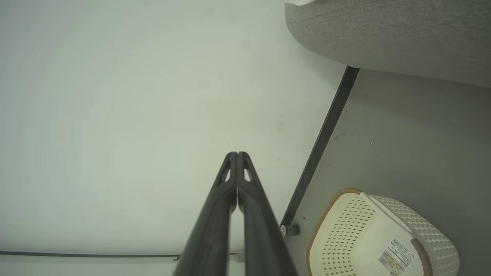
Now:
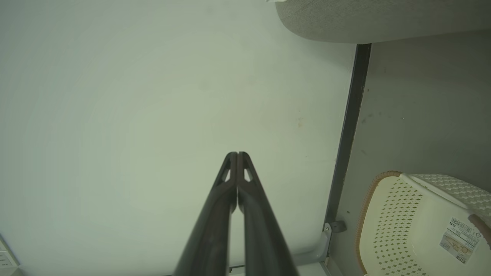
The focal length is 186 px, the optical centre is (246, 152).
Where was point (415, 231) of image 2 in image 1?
[360, 245]
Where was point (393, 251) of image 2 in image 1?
[338, 260]
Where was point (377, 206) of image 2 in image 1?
[333, 217]
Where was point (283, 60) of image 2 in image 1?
[278, 62]
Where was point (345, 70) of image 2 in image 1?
[331, 87]
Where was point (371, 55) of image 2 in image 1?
[357, 79]
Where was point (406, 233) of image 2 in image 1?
[351, 245]
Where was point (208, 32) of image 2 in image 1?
[211, 11]
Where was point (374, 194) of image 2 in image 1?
[333, 206]
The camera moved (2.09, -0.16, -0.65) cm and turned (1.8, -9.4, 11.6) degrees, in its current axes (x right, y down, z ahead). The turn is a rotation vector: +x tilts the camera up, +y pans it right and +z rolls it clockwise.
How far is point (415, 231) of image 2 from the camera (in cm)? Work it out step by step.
In image 1: (360, 245)
Lens distortion: too large to triangulate
Depth ≈ 47.0 cm
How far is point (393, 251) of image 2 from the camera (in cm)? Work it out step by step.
In image 1: (338, 260)
Lens distortion: too large to triangulate
Depth ≈ 48.2 cm
